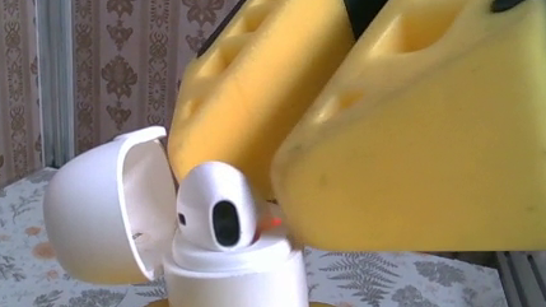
Which direction would be a mistaken instruction for sliding from the earbud @ 218,207 over to the lid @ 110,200 in this image, right or left? -> Right
Which horizontal direction in the camera image points from the earbud @ 218,207 toward the lid: right or left? -> Left
